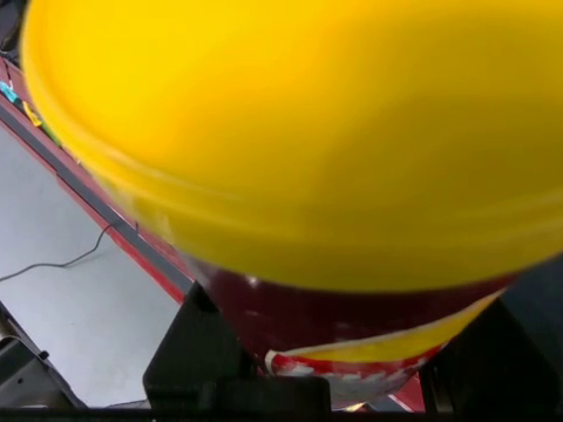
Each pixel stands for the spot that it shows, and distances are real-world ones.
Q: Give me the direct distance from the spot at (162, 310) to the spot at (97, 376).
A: approx 0.28 metres
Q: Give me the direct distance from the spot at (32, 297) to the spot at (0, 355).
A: approx 1.14 metres
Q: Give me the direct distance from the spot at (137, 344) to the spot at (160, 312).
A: approx 0.12 metres
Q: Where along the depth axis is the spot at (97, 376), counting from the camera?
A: It's roughly 1.23 metres from the lens.
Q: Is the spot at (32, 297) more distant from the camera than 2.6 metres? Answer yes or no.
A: no
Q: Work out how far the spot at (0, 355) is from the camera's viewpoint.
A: Around 0.44 metres.
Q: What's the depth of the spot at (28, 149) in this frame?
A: Roughly 1.69 metres from the viewpoint.
